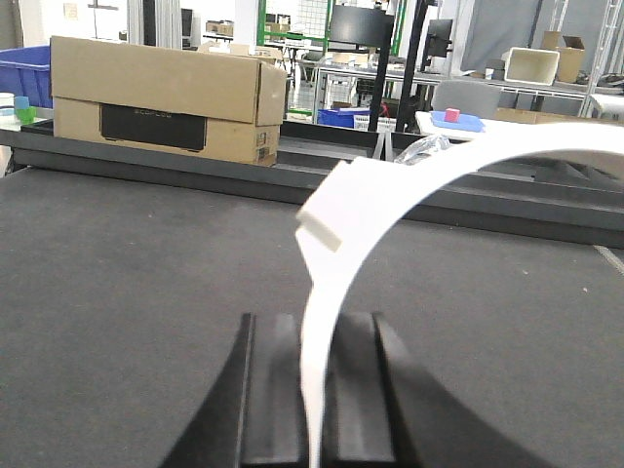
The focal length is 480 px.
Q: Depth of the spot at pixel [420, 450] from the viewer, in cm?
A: 6.6
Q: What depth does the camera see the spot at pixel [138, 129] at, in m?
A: 1.051
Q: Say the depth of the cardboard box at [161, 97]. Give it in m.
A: 1.022
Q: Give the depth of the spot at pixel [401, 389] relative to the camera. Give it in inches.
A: 3.2
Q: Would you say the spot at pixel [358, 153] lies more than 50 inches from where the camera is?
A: yep
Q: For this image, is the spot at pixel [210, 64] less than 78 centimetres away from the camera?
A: nope
